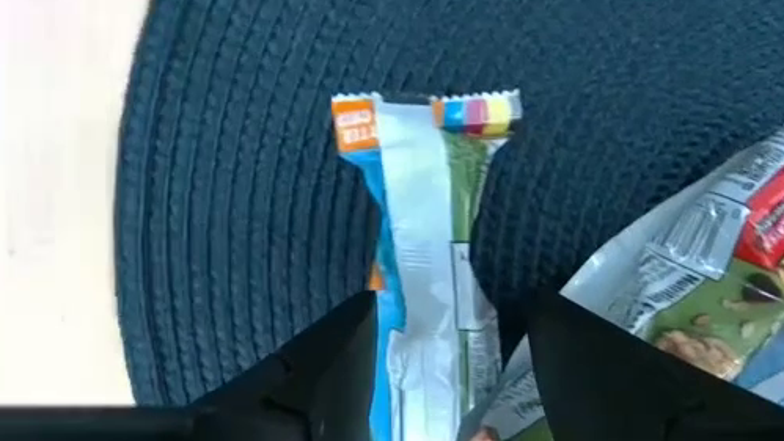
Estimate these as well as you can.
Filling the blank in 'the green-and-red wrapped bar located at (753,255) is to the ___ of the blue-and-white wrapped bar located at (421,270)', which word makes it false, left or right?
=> left
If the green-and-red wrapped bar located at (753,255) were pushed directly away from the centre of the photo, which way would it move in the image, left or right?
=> right
